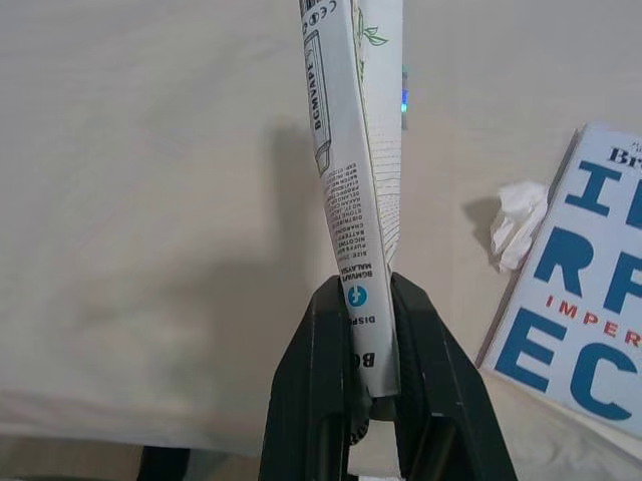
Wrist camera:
Question: Width of the crumpled white tissue please. Answer in mm. Use a full sentence.
Answer: The breadth of the crumpled white tissue is about 27 millimetres.

Question: In the real world, how long is the crumpled white tissue, in mm? Use a full sentence.
Answer: Taking its longest dimension, the crumpled white tissue measures about 53 millimetres.

Question: Tell me which of the flat white tube and the crumpled white tissue is more distant from the lens. Use a full sentence.
Answer: Between the flat white tube and the crumpled white tissue, the more distant from the lens is the crumpled white tissue.

